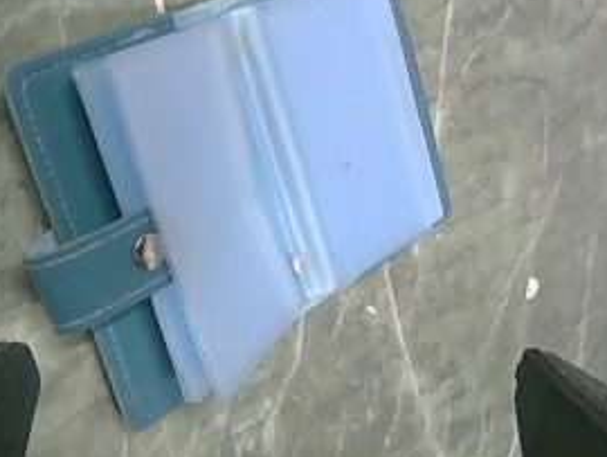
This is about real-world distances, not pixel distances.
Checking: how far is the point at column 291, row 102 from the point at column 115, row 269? The actual distance between the point at column 291, row 102 and the point at column 115, row 269 is close to 3.5 inches.
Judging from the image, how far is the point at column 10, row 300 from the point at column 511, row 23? The vector from the point at column 10, row 300 to the point at column 511, row 23 has a length of 9.6 inches.
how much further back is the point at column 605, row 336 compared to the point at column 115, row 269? Relative to the point at column 115, row 269, the point at column 605, row 336 is further back by 8.5 inches.
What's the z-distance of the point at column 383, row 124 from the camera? From the lens, the point at column 383, row 124 is about 12.0 inches away.
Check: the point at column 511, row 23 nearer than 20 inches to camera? yes
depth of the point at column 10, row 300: The distance between the lens and the point at column 10, row 300 is 8.9 inches.
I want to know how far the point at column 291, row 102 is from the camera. The distance between the lens and the point at column 291, row 102 is 10.9 inches.
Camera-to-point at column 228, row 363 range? The camera sees the point at column 228, row 363 at a depth of 9.1 inches.
